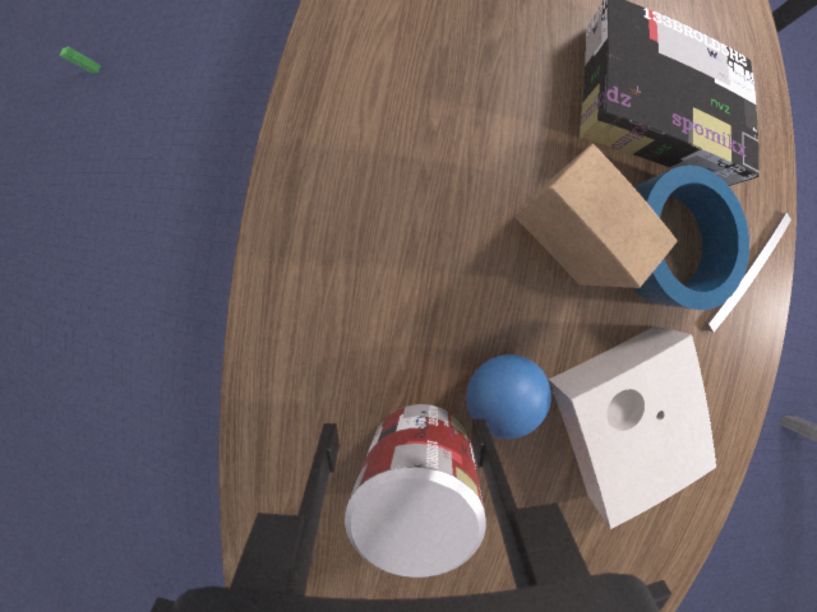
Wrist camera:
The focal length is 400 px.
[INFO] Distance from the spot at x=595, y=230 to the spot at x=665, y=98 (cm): 14
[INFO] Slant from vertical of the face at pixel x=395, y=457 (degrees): 0
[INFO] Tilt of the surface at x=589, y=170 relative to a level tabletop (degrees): 0
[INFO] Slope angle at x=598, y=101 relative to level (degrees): 90
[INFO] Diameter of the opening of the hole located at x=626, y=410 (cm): 3
